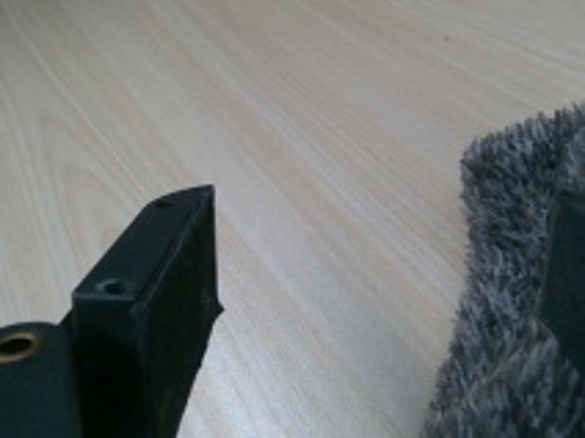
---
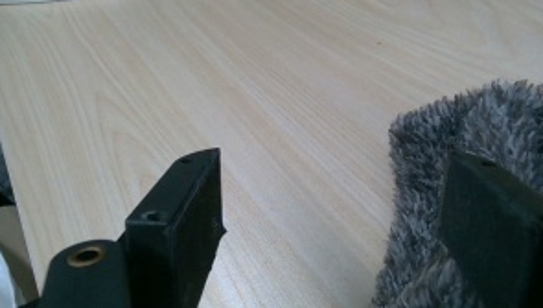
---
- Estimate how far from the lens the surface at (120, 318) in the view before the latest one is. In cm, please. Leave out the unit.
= 6.7
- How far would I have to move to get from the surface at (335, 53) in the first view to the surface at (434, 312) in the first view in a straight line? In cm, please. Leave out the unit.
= 11.1
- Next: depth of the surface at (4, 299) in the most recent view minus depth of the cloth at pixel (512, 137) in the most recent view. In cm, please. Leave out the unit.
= 17.7
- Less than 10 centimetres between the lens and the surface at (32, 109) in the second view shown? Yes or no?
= No
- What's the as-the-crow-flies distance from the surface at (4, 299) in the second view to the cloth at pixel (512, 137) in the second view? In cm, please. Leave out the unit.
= 33.3
